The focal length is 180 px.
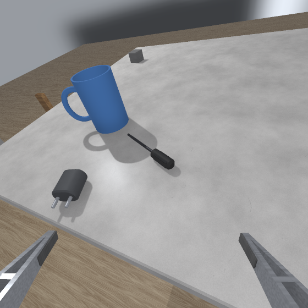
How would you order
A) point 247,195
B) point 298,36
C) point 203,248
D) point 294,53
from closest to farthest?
point 203,248 < point 247,195 < point 294,53 < point 298,36

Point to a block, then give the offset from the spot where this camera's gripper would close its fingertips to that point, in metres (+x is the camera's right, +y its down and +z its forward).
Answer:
[136, 56], offset (-0.057, -0.376, 0.501)

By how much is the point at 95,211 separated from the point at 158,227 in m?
0.085

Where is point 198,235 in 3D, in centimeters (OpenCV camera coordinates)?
(4.4, 8.1, 17.9)

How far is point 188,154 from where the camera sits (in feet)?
0.856

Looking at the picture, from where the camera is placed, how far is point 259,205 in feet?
0.614

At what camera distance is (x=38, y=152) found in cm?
34.6

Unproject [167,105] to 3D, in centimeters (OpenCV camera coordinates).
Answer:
(2.7, -10.0, 37.3)

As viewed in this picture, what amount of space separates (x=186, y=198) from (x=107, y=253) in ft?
2.810

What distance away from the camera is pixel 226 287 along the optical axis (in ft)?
0.477

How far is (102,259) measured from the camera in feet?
2.876

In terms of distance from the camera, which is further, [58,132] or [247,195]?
[58,132]

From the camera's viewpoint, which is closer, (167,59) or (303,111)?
(303,111)

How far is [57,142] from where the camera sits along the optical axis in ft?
1.174

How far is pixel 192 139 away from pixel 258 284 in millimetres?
190

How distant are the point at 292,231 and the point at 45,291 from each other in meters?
1.073

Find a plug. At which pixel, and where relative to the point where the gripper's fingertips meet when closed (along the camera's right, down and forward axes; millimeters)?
(69,186), offset (-105, -5, 125)

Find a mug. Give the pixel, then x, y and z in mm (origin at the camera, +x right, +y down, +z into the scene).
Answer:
[98, 99], at (-92, -90, 295)

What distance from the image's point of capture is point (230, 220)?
0.182 metres

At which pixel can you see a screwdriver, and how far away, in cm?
(157,155), 25.0 cm

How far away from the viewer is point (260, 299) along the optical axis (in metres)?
0.136
